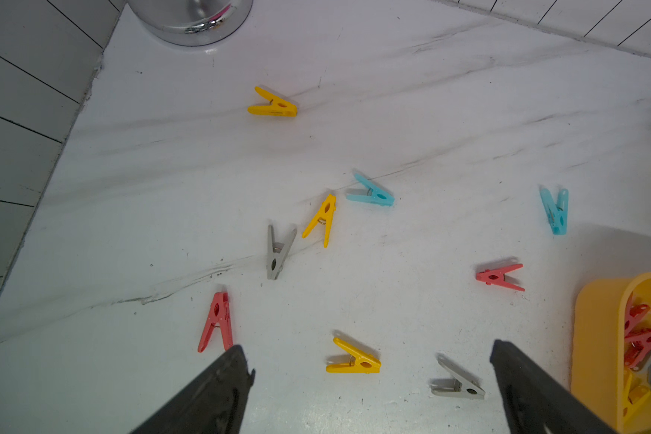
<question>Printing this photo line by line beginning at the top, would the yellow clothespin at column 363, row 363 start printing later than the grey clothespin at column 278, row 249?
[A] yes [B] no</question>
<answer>[A]</answer>
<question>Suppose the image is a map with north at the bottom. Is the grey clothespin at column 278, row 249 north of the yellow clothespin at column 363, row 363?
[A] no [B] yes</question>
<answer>[A]</answer>
